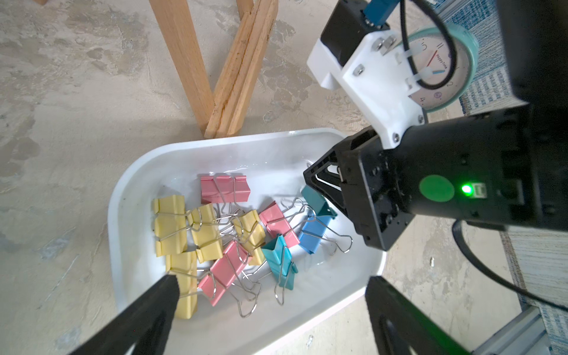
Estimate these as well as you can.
Along the camera's viewing axis, the white box at <116, 234> is 128 mm out.
Of pixel <365, 217> and pixel <127, 99>, the one farther from the camera is pixel <127, 99>.
The z-distance from the camera to pixel <353, 342> is 249 mm.
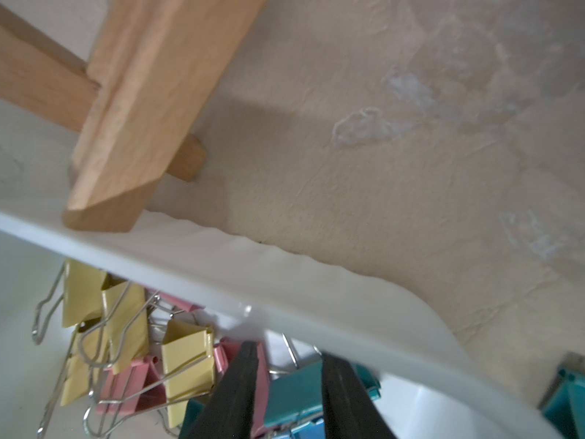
Along the camera's viewing axis, the teal clip at <295, 383> is 126 mm out.
Of pixel <359, 255> and pixel <233, 323>, the one farther from the camera is pixel <233, 323>.
The z-distance from the camera to pixel <346, 363> is 82 mm.
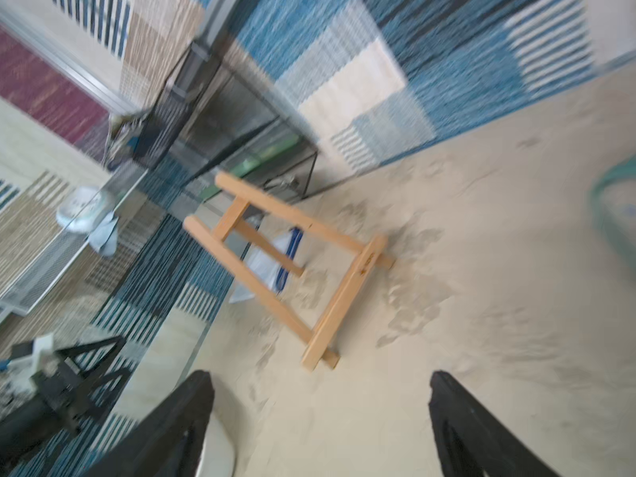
Along the camera's viewing axis, pixel <503, 17> is 344 mm out.
Of pixel <520, 92> and pixel <162, 212>, the one farther from the camera is pixel <162, 212>.
The z-distance from the camera to the easel at <294, 264> is 544 mm.
